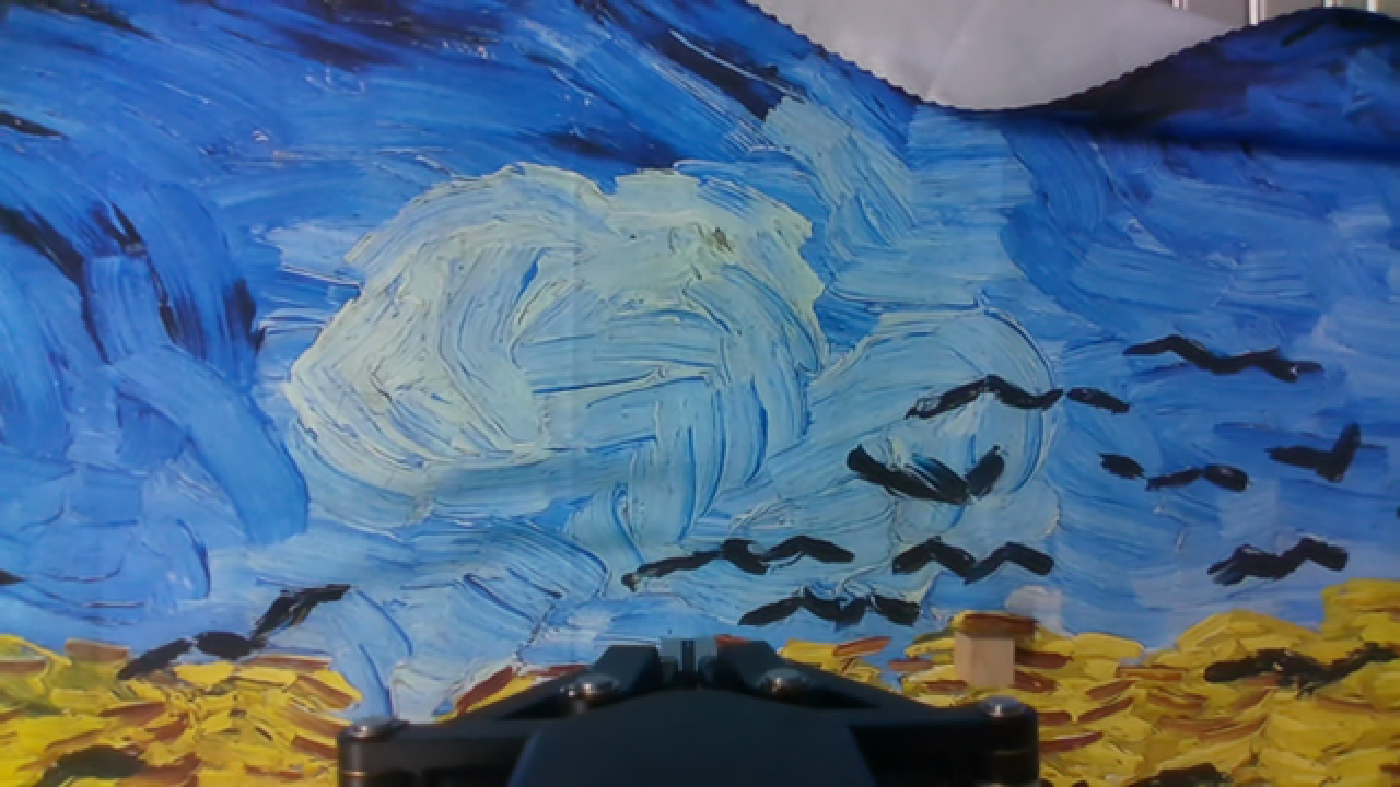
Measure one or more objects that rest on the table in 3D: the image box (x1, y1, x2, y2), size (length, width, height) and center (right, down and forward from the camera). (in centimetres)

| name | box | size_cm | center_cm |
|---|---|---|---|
| small wooden block | [954, 632, 1015, 689] | [2.2, 2.1, 1.7] | [12.3, 11.5, 43.2] |

